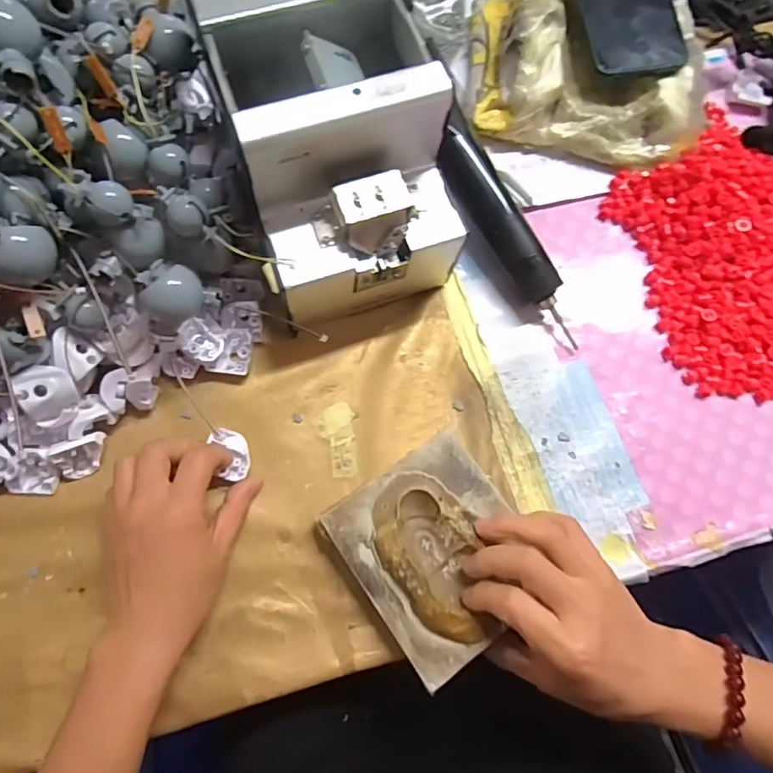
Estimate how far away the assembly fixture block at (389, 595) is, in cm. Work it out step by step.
Endpoints: (374, 479), (486, 649)
Real size ≈ 12.5 cm
Size in the image = √((486 - 374)² + (649 - 479)²) = 204 px
Focal length ≈ 540 px
Depth = focal length × real size / size in the image = 540 × 12.5 / 204 = 33.1 cm
